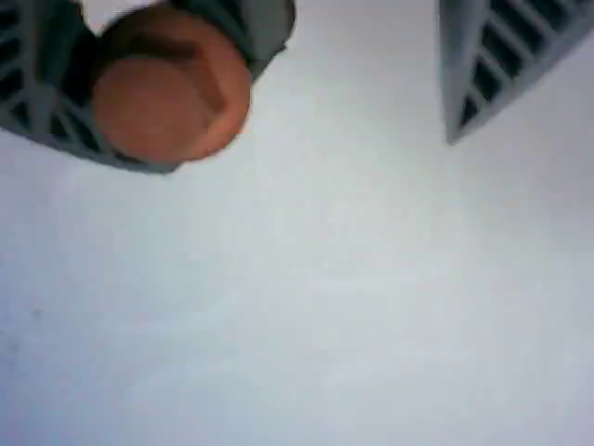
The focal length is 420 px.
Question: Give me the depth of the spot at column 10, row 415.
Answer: 194 mm

